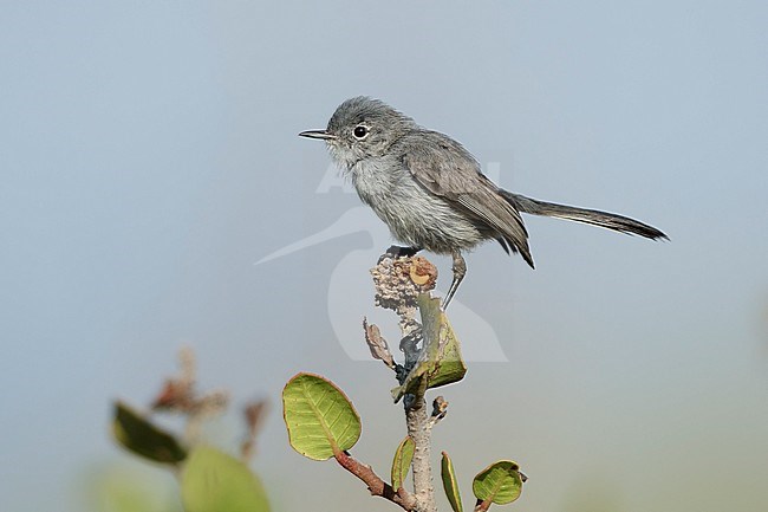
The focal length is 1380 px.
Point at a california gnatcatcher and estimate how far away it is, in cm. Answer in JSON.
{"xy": [437, 188], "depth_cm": 38.9}
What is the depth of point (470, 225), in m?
0.386
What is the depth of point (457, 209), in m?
0.386
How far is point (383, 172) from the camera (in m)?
0.394
